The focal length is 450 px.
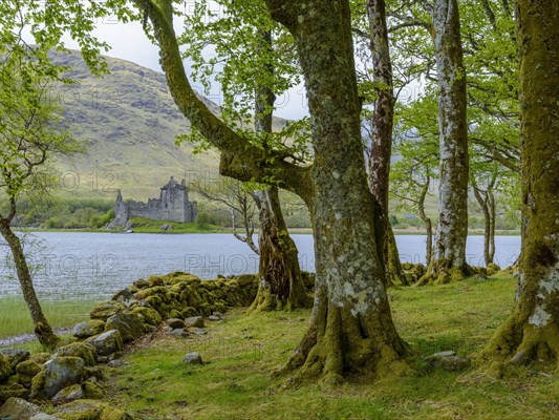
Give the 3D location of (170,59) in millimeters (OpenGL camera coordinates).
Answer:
(-1916, 2648, -7961)

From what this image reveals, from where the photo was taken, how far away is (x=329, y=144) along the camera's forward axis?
586 centimetres

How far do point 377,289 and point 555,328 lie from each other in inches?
78.7

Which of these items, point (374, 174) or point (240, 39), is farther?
point (374, 174)

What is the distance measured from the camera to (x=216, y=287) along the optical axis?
1730 cm

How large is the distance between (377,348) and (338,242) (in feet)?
4.57

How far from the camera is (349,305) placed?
226 inches

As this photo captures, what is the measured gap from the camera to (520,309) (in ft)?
17.1

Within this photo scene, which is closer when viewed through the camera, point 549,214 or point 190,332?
point 549,214

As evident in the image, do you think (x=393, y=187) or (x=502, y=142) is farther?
(x=393, y=187)

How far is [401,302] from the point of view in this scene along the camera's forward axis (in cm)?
1121

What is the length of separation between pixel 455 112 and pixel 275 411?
1054 cm

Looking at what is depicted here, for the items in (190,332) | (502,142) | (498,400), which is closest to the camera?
(498,400)

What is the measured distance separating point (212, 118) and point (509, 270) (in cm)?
1739

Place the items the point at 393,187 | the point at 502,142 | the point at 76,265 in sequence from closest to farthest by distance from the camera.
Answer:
the point at 502,142 → the point at 393,187 → the point at 76,265

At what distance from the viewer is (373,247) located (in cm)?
578

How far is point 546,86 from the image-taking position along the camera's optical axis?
5203 mm

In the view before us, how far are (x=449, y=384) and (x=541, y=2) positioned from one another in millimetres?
4595

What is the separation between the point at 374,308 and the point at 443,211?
8.19 meters

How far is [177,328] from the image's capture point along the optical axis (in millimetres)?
12740

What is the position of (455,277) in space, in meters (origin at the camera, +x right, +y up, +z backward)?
(5.11, -1.96, -12.97)

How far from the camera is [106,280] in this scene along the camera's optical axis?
31106 mm

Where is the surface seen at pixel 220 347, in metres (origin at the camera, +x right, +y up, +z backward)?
(-1.24, -2.90, -9.57)
